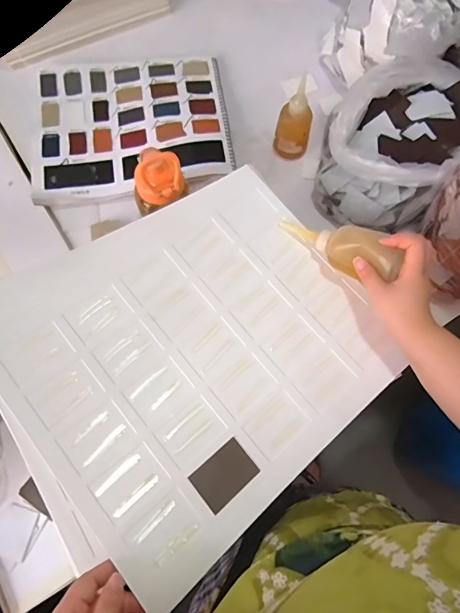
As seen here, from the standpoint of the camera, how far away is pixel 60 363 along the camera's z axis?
467 millimetres

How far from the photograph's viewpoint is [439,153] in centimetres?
65.8

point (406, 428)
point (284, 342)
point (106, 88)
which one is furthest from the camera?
point (406, 428)

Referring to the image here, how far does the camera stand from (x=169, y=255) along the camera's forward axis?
1.771 feet

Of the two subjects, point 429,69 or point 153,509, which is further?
point 429,69

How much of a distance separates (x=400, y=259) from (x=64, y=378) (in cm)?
40.5

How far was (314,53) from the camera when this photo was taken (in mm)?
861

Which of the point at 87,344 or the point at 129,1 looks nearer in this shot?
the point at 87,344

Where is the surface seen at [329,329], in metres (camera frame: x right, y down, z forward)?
(0.129, 0.029, 0.531)

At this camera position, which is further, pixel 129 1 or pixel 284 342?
pixel 129 1

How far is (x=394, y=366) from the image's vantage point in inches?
20.35

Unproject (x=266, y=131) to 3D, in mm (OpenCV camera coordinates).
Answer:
(71, -342, 798)

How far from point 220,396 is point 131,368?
11.0 cm

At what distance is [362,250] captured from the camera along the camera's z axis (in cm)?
49.5

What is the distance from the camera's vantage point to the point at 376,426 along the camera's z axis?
1.269 meters

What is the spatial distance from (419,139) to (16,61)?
77.6 cm

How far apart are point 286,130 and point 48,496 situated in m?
0.662

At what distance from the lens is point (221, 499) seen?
1.438 ft

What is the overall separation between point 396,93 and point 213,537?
71.5cm

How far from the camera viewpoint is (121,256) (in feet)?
1.754

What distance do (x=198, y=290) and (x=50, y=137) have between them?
0.474 meters

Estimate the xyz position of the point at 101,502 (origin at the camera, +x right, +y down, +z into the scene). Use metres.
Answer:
(-0.129, 0.198, 0.413)

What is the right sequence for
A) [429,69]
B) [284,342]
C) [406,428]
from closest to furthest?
[284,342] → [429,69] → [406,428]
